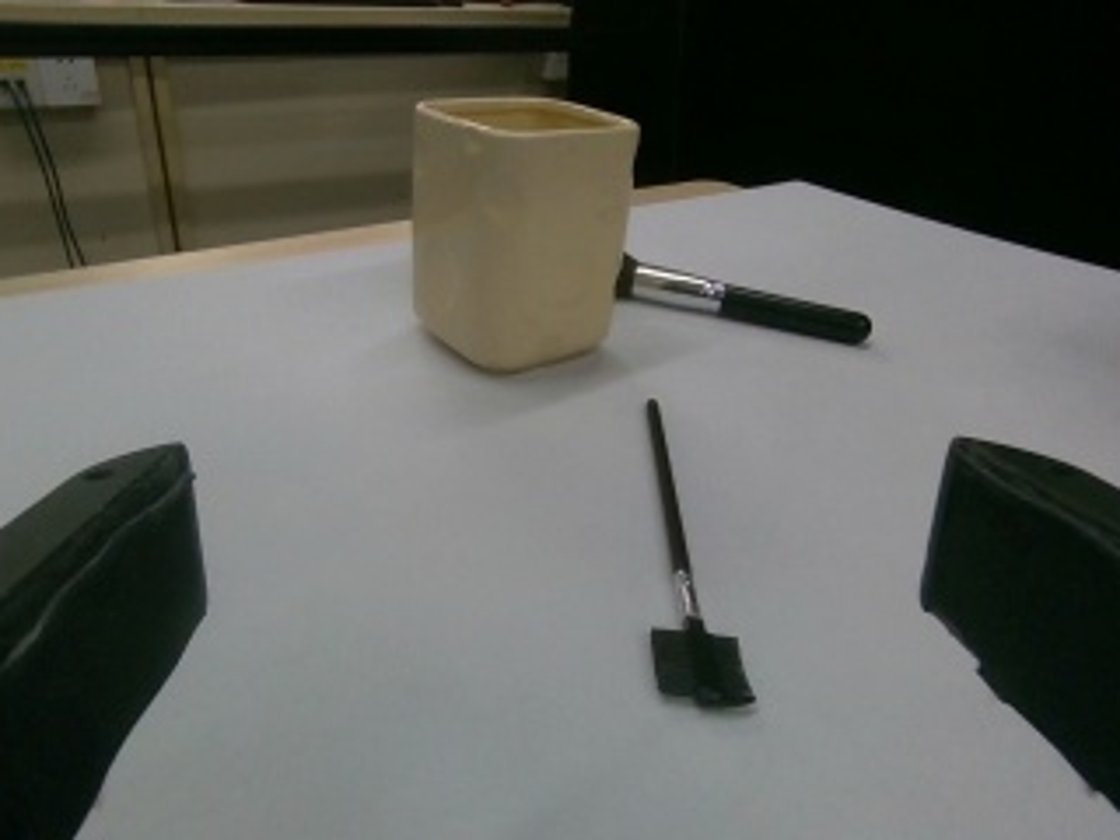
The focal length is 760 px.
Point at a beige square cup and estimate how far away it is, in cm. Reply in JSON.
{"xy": [526, 159], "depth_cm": 29.7}
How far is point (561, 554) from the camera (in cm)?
25.0
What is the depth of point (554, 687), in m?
0.204
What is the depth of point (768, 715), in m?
0.200
